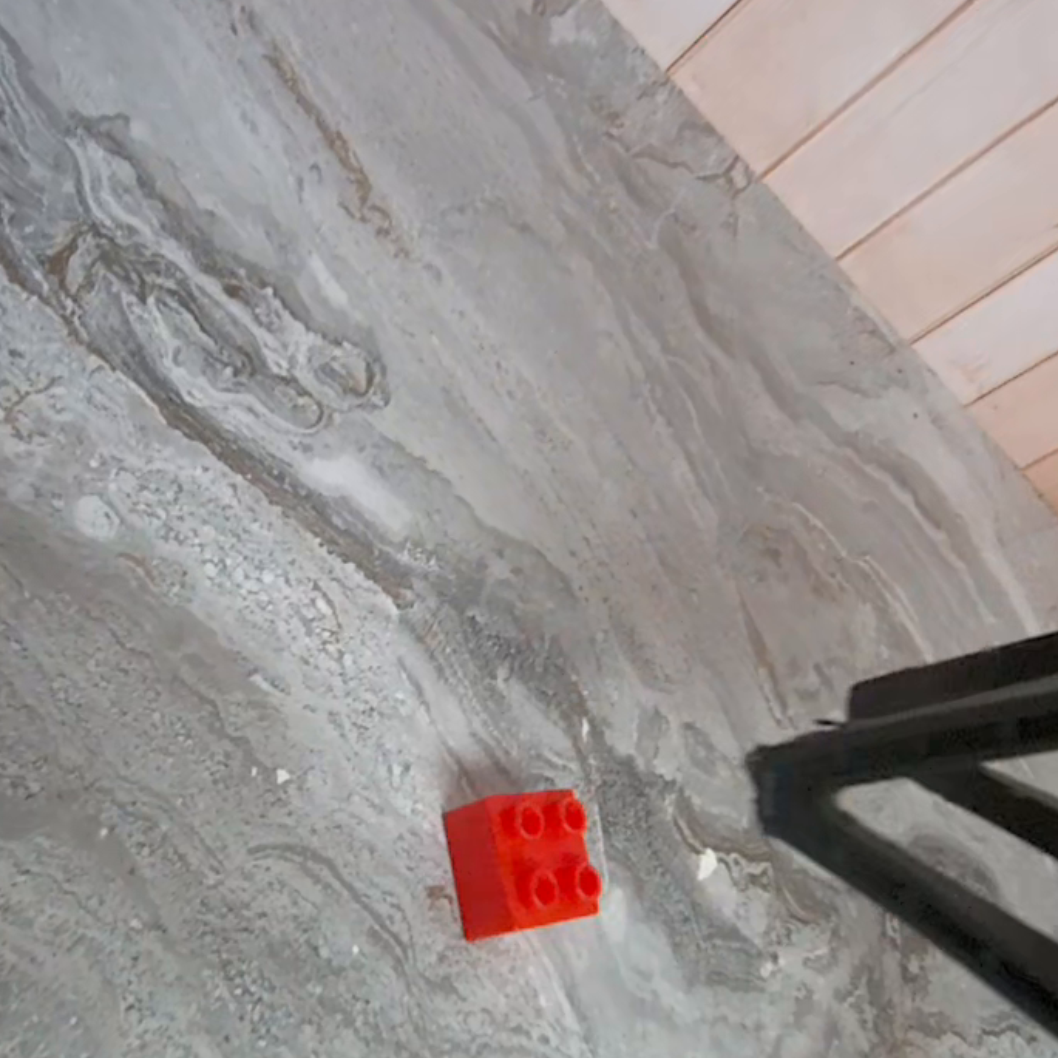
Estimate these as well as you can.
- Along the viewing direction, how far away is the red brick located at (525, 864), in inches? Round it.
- 10 inches
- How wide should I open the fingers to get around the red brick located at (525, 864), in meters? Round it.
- 0.04 meters
